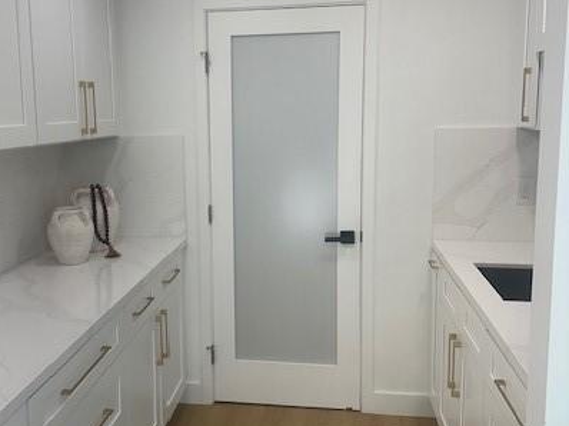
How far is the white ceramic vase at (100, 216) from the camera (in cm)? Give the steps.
Opposite edges: (88, 185), (115, 248)
Physical size ~ 32.4 cm
Size in the image = sqrt((115 - 88)**2 + (248 - 185)**2) = 69 px
Focal length ~ 630 px
Distance = focal length * physical size / size in the image = 630 * 32.4 / 69 = 295.8 cm
